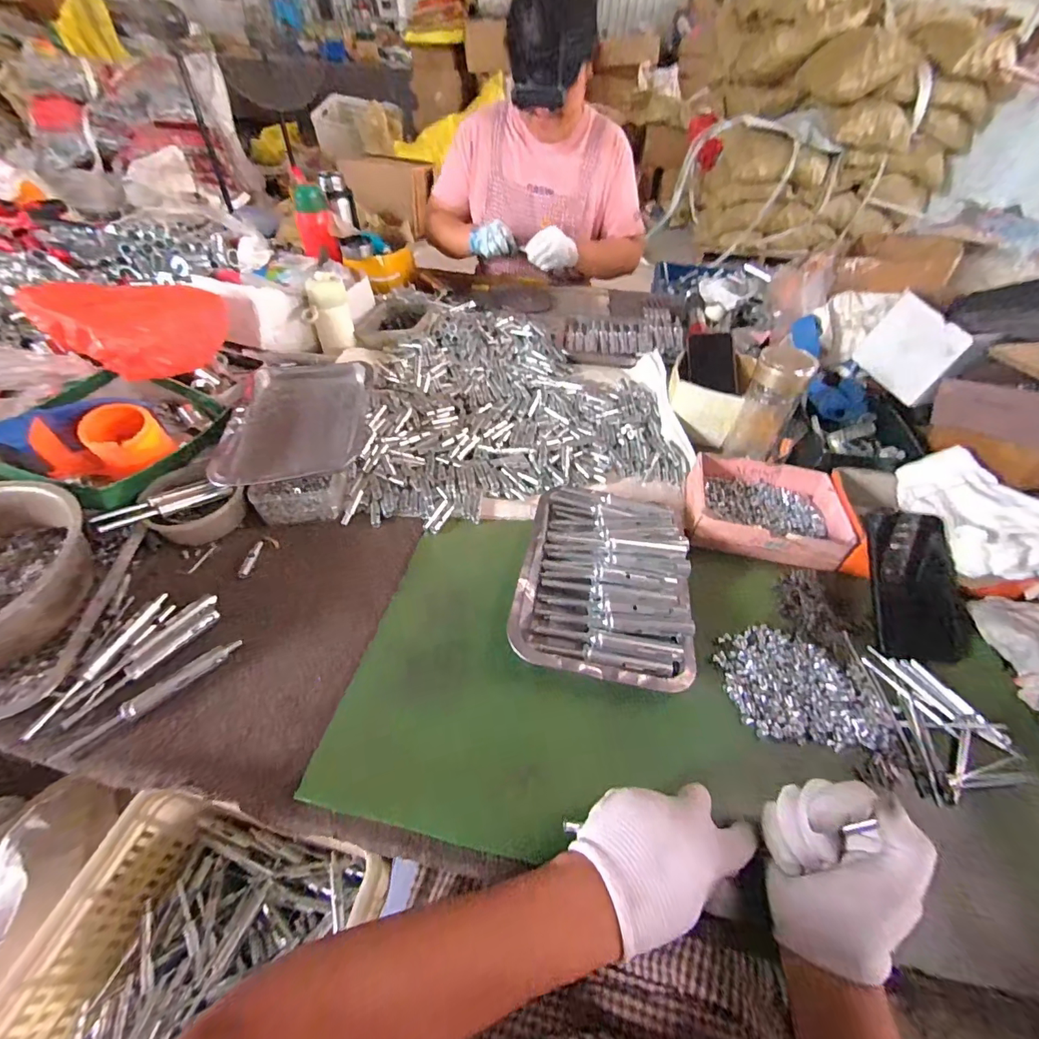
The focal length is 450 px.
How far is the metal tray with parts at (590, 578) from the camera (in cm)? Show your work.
Edges: (601, 490), (601, 680)
Actual size: about 21.4 cm
Size in the image = 680 - 490 = 190 px
Depth = focal length * actual size / size in the image = 450 * 21.4 / 190 = 50.7 cm
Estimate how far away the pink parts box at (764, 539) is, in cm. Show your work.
Edges: (684, 499), (858, 532)
Actual size: about 23.2 cm
Size in the image = sqrt((858 - 684)^2 + (532 - 499)^2) = 177 px
Depth = focal length * actual size / size in the image = 450 * 23.2 / 177 = 59.0 cm
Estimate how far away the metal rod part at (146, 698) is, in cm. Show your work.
Edges: (55, 766), (236, 640)
Actual size: about 20.7 cm
Size in the image = sqrt((236 - 55)^2 + (766 - 640)^2) = 221 px
Depth = focal length * actual size / size in the image = 450 * 20.7 / 221 = 42.1 cm
